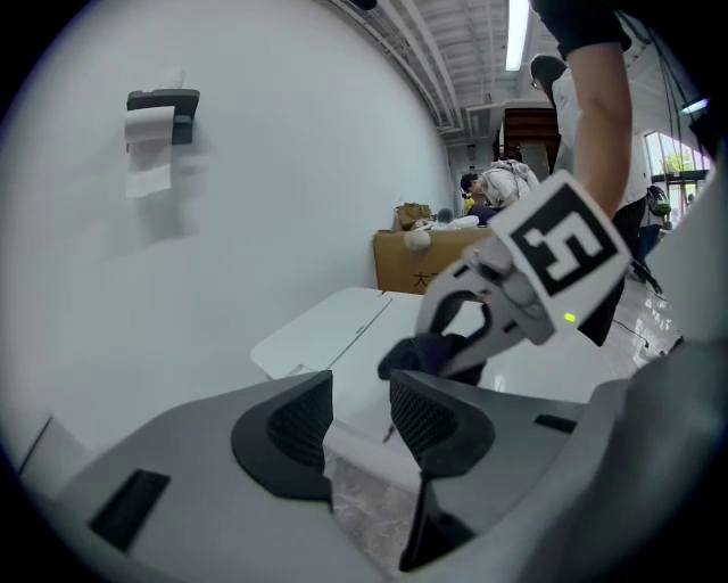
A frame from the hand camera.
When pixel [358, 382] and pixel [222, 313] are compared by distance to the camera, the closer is pixel [358, 382].
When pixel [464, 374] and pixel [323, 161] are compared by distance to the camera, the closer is pixel [464, 374].
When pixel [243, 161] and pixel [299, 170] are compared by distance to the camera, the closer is pixel [243, 161].
